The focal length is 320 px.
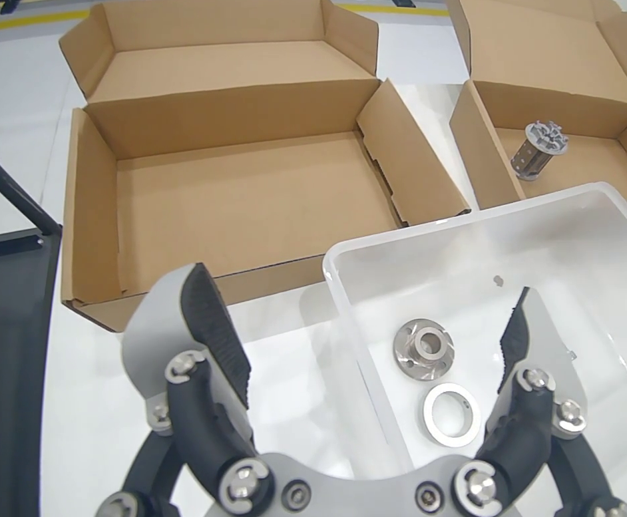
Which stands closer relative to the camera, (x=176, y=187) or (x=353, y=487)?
(x=353, y=487)

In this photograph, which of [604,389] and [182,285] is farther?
[604,389]

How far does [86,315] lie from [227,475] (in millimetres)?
232

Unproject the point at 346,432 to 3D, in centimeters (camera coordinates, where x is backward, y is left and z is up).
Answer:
(-25.4, -2.7, -14.5)

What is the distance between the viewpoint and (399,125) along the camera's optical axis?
0.35 meters

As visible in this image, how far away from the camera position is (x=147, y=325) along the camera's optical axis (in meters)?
0.09

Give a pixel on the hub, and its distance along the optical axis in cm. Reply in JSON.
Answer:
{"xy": [422, 347], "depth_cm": 28.0}

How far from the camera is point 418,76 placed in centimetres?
136.3

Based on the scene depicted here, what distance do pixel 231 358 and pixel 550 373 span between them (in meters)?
0.10

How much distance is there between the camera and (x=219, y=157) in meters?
0.40

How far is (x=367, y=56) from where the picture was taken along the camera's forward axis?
40.4 centimetres

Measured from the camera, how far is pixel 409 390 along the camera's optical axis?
27.2 cm

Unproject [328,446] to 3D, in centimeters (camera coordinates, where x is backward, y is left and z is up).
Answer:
(-24.9, -1.2, -15.3)

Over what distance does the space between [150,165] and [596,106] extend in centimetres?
61.2

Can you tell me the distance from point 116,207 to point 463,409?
0.40 meters

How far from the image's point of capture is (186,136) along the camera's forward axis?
0.38 m

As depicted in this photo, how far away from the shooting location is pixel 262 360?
28.3 centimetres

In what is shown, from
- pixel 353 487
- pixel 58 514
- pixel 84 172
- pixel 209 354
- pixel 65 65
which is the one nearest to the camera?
pixel 353 487
